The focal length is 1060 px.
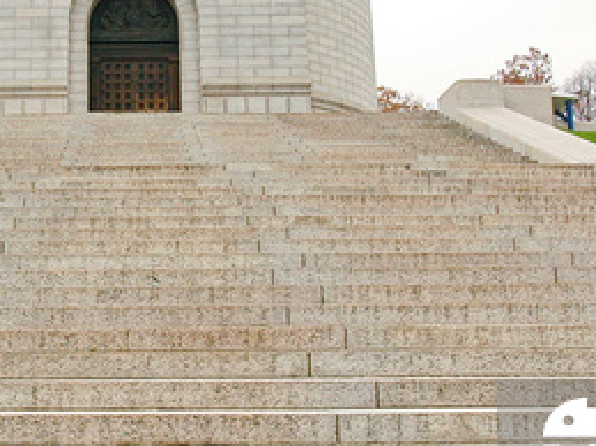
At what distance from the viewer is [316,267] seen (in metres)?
8.59

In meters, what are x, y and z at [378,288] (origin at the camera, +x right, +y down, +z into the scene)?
(0.57, 0.46, 8.01)

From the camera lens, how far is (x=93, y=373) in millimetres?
6509

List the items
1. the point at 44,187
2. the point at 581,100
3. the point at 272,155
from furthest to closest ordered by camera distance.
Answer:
the point at 581,100, the point at 272,155, the point at 44,187

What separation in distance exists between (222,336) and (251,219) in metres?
3.11

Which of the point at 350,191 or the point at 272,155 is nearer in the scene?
the point at 350,191

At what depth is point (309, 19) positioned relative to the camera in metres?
28.3

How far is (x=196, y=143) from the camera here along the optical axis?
1444 cm

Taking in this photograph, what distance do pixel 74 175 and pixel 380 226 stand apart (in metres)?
3.64

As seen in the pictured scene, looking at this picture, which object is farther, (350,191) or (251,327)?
(350,191)

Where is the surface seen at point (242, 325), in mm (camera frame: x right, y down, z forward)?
(-386, 691, 7383)

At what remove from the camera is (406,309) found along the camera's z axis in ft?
24.8

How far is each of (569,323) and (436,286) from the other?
93cm

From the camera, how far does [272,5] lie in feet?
76.8

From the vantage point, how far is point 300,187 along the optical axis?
37.2 feet

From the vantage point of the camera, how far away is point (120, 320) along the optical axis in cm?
730

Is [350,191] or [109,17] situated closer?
[350,191]

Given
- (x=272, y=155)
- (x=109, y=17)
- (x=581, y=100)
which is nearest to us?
(x=272, y=155)

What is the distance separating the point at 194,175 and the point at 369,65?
20.1 metres

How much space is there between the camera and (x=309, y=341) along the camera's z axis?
7049 millimetres

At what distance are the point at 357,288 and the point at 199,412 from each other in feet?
8.01

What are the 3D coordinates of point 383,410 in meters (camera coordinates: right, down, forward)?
(0.44, 1.01, 6.09)

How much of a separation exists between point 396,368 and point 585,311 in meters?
1.80
